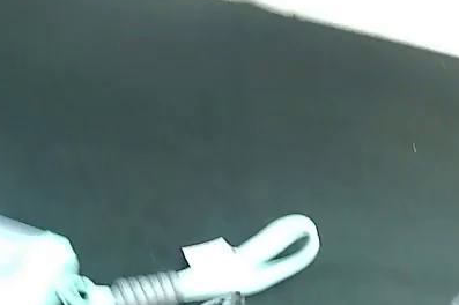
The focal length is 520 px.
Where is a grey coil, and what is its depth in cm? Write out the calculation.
Position in the image: (146, 295)
Edge pixels: (114, 300), (177, 290)
Apparent span = sqrt((177 - 114)**2 + (300 - 290)**2) = 64 px
Real span ~ 3.4 cm
Distance = focal length * real span / apparent span = 520 * 3.4 / 64 = 27.6 cm
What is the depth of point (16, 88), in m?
0.325
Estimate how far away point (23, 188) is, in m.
0.293
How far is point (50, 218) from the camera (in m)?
0.289
